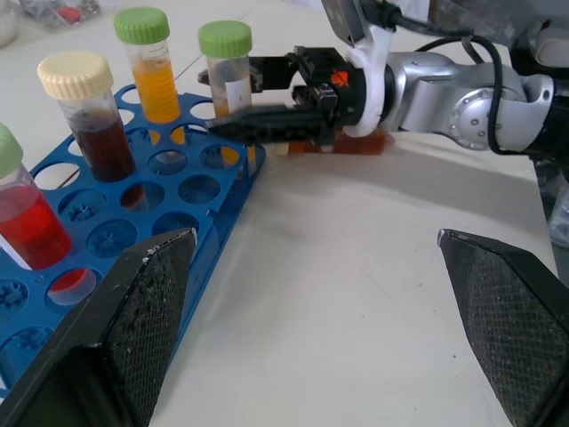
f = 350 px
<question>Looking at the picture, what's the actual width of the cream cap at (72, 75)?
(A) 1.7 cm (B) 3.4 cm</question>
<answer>B</answer>
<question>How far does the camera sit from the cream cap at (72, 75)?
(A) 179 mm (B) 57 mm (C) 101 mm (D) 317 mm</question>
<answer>A</answer>
